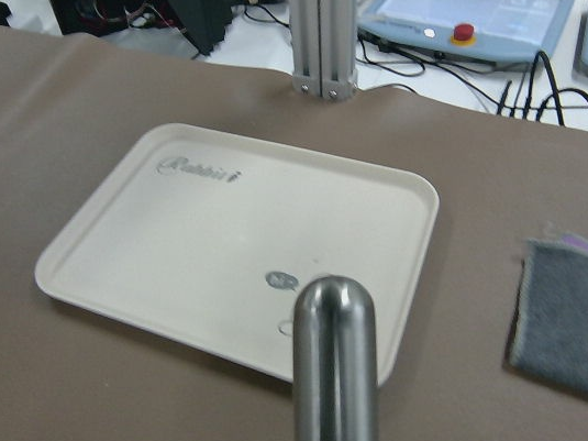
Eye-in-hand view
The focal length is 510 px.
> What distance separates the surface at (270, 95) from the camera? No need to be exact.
23in.
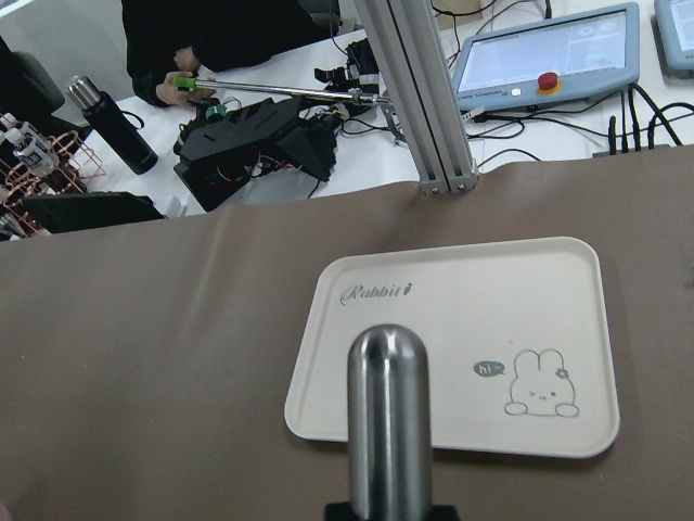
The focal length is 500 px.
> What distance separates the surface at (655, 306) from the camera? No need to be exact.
18in.
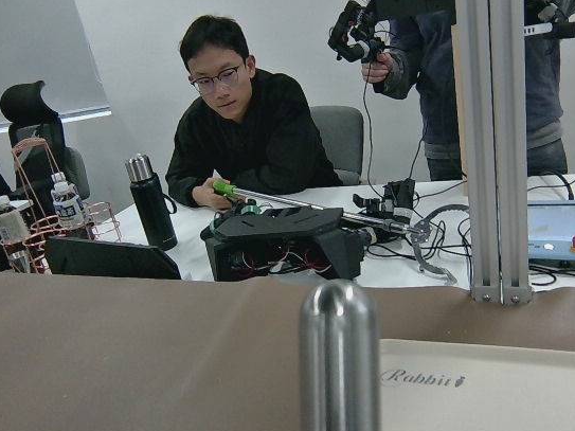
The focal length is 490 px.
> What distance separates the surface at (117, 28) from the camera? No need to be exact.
118in.
